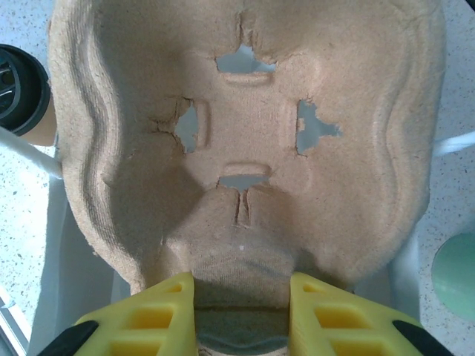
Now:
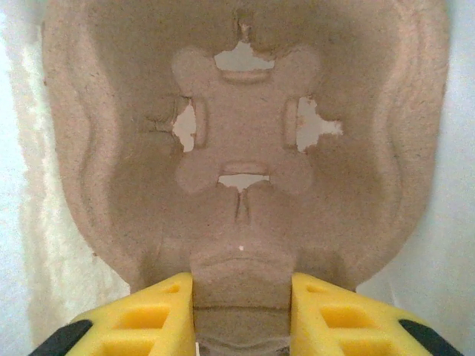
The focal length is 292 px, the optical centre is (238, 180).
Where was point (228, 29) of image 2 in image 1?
moved
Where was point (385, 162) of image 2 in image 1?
moved
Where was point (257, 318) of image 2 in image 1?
moved
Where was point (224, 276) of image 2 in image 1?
moved
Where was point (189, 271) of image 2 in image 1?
moved
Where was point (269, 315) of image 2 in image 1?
moved
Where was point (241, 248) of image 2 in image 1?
moved
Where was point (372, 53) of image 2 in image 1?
moved
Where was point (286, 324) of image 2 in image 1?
moved
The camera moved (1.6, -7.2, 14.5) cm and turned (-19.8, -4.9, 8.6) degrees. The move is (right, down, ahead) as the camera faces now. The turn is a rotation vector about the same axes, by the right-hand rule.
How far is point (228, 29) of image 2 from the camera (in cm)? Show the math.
Same point in image 1: it moved, so can't triangulate
Depth ≈ 8.8 cm
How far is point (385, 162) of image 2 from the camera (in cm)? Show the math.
Same point in image 1: it moved, so can't triangulate
Depth ≈ 8.2 cm
